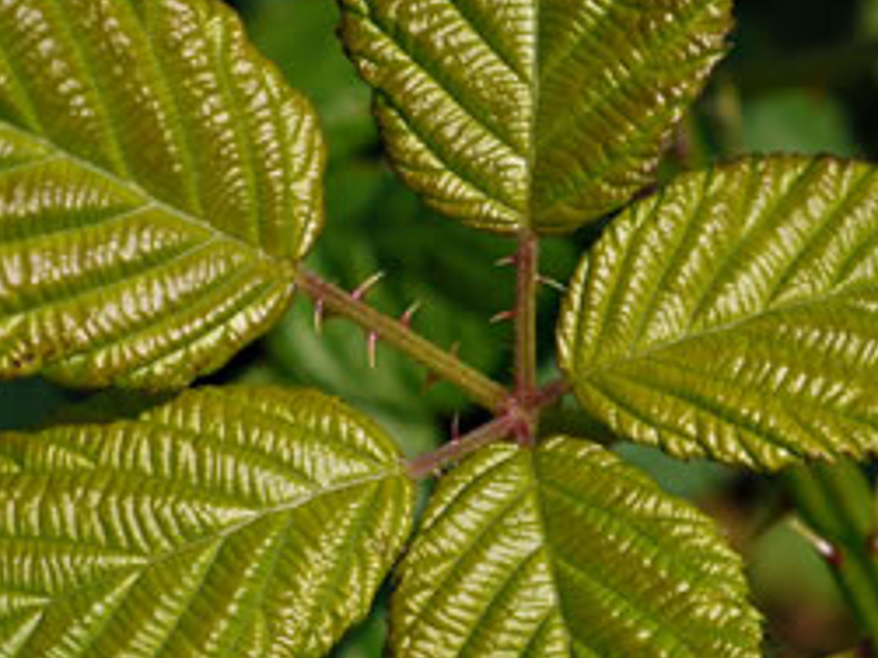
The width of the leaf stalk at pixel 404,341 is 2 mm.
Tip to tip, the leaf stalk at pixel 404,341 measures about 21 mm.
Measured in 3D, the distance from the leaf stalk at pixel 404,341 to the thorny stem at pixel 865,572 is 51 mm.
